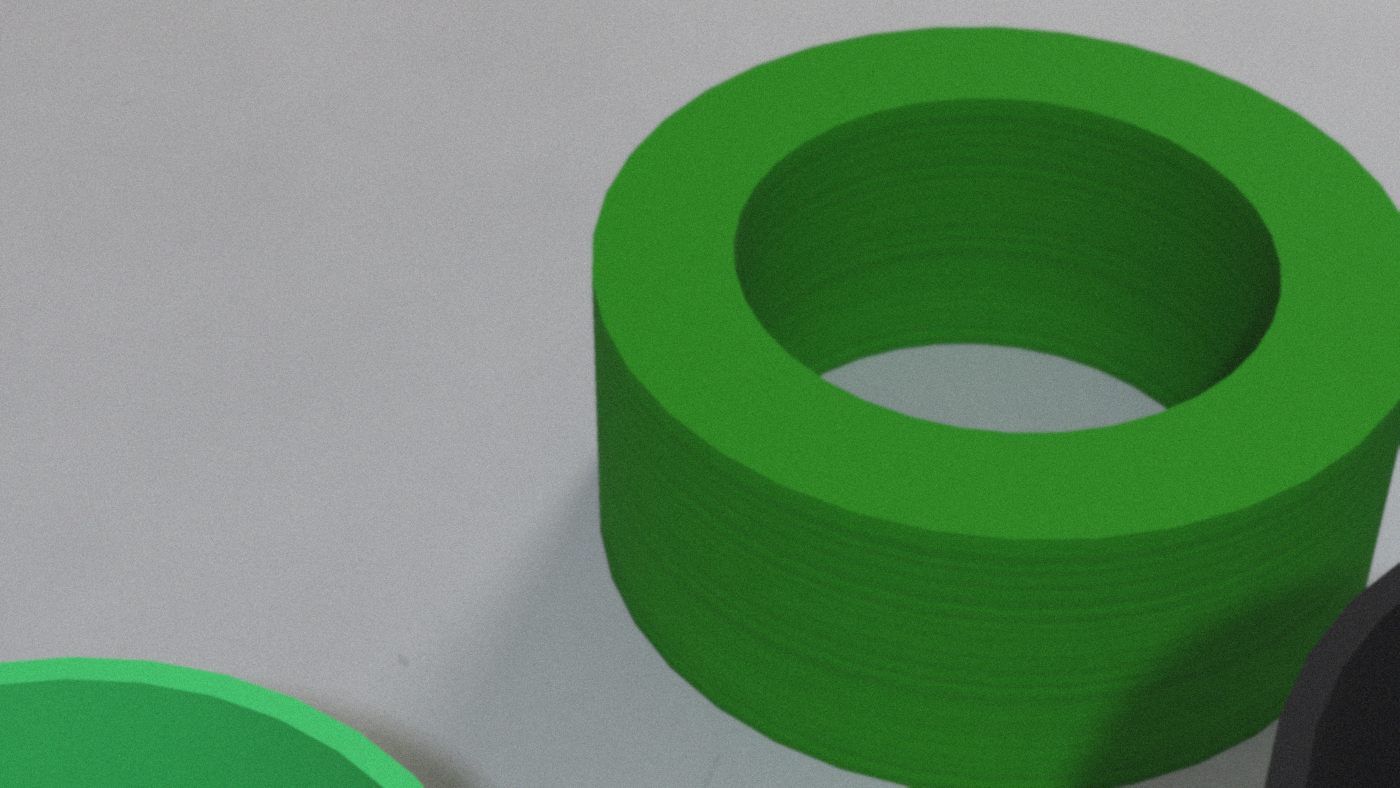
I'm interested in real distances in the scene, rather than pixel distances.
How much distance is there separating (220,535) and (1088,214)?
0.461ft

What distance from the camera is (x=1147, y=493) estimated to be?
329mm

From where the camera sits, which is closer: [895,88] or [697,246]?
[697,246]

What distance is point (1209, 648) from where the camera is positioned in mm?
343

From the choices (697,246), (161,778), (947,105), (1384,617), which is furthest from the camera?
(947,105)

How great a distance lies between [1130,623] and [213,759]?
126 millimetres

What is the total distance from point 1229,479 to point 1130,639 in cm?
2.4

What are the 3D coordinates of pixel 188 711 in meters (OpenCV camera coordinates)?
(-0.051, 0.031, 0.260)

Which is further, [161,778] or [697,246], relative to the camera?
[697,246]

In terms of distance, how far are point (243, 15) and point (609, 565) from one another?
0.168 metres

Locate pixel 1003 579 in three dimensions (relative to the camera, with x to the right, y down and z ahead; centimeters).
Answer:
(3.8, 2.3, 32.7)

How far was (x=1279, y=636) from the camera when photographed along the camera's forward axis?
0.350 m

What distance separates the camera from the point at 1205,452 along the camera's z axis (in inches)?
13.19

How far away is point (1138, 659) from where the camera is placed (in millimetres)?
339

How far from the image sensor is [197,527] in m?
0.394

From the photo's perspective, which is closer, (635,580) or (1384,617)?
(1384,617)

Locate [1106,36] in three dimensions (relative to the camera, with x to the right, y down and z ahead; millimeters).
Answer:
(77, -67, 496)

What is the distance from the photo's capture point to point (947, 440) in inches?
13.25

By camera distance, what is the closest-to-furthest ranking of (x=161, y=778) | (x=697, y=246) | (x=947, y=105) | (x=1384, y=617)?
(x=1384, y=617), (x=161, y=778), (x=697, y=246), (x=947, y=105)

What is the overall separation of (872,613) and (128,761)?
10.7 cm

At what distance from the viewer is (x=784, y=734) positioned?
1.179 feet

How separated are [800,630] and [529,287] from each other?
0.113 meters

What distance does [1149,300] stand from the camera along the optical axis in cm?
40.6
